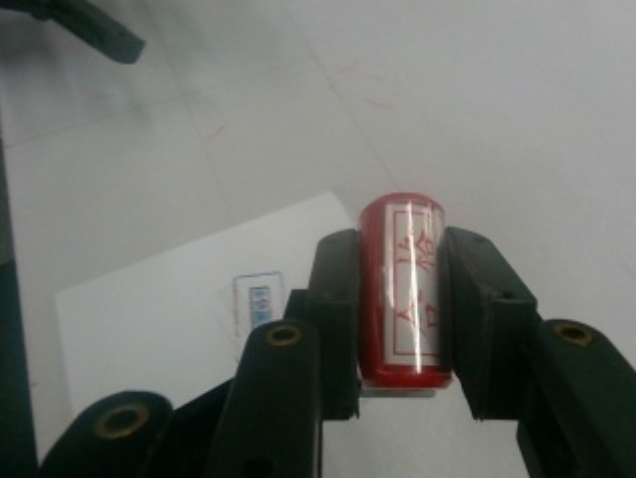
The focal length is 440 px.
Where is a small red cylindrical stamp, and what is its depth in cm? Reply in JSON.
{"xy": [406, 362], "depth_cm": 8.7}
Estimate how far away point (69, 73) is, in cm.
28.4
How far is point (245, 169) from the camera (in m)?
0.25
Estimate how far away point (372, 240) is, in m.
0.10
